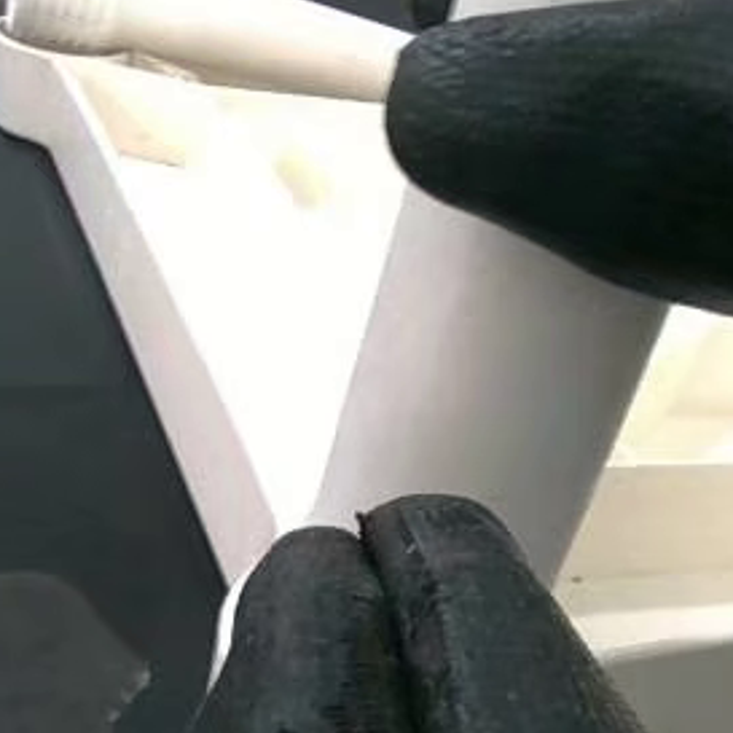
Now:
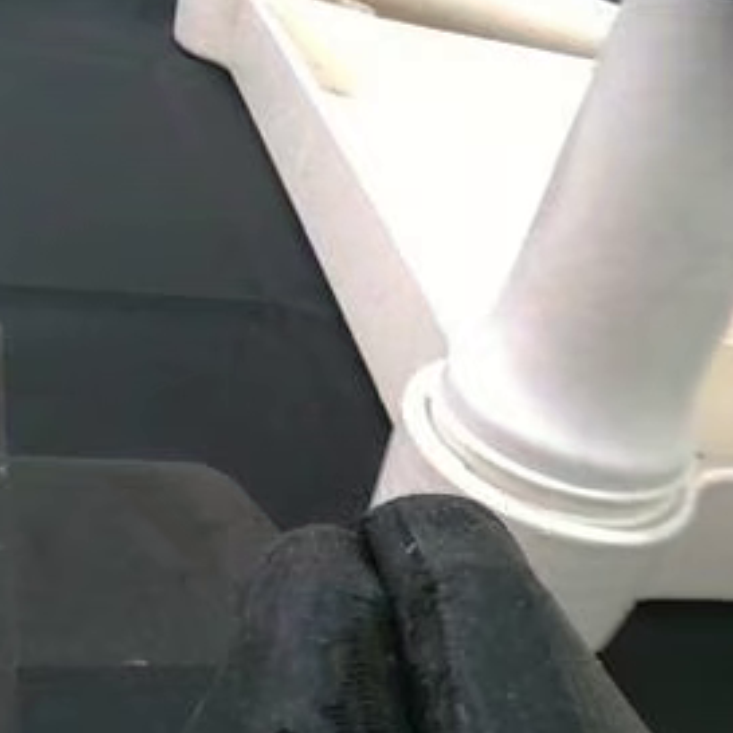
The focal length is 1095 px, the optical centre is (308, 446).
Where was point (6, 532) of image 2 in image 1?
out of view
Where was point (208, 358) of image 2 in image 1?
[53, 452]
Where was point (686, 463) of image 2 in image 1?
hidden
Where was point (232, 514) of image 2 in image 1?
[73, 625]
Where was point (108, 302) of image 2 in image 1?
out of view
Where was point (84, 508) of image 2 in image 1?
out of view
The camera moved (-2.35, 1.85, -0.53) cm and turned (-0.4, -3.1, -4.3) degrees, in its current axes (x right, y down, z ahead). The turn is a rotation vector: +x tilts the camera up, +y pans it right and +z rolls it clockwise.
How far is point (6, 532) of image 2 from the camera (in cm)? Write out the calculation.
In image 1: out of view, so can't triangulate
Estimated depth: about 22.1 cm
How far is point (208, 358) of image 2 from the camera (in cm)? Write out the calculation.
In image 1: (53, 452)
Lens distortion: small
Corrected for the turn = (53, 452) rotated by (0.4, 3.1, 4.3) degrees = (115, 428)
Shift in x = 115 - 208 = -93 px
Pixels from centre = 115 - 308 = -193 px
Depth = (focal length * move right - pixels from centre * move ahead) / shift = (1095 * (-2.35) - (-193) * (-0.53)) / (-93) = (-2573.25 - 102.29) / (-93) = -2675.54 / (-93) = 28.8 cm
